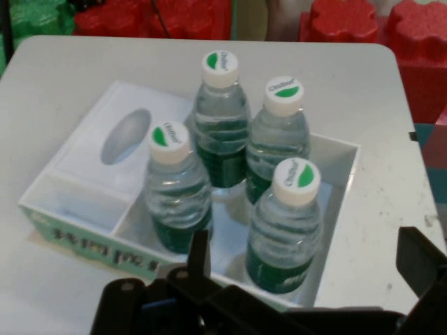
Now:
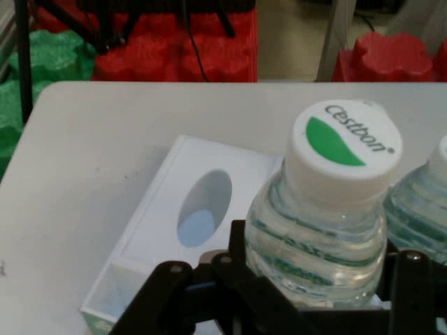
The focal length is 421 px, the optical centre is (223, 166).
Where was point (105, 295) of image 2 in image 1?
[41, 197]
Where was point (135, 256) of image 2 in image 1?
[65, 170]
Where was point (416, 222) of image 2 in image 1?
[261, 145]
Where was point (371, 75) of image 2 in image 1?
[320, 36]
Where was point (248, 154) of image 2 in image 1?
[168, 97]
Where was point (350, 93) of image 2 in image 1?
[285, 52]
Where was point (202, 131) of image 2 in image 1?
[150, 81]
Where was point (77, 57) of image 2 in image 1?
[60, 14]
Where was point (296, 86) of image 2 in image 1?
[239, 44]
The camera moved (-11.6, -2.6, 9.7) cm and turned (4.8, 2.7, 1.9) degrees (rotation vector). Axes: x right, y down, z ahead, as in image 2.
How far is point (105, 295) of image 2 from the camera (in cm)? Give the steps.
In image 1: (41, 197)
Lens distortion: small
Without the rotation = (41, 197) rotated by (-4.8, -2.7, -1.9) degrees = (17, 240)
Disparity in x = 17 - 105 = -88 px
Pixels from centre = 17 - 223 = -206 px
Depth = (focal length * move right - pixels from centre * move ahead) / disparity = (421 * (-11.6) - (-206) * 9.7) / (-88) = (-4883.6 - (-1998.2)) / (-88) = -2885.4 / (-88) = 32.8 cm
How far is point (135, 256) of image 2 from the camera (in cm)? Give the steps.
In image 1: (65, 170)
Lens distortion: small
Without the rotation = (65, 170) rotated by (-4.8, -2.7, -1.9) degrees = (42, 212)
Disparity in x = 42 - 135 = -93 px
Pixels from centre = 42 - 223 = -181 px
Depth = (focal length * move right - pixels from centre * move ahead) / disparity = (421 * (-11.6) - (-181) * 9.7) / (-93) = (-4883.6 - (-1755.7)) / (-93) = -3127.9 / (-93) = 33.6 cm
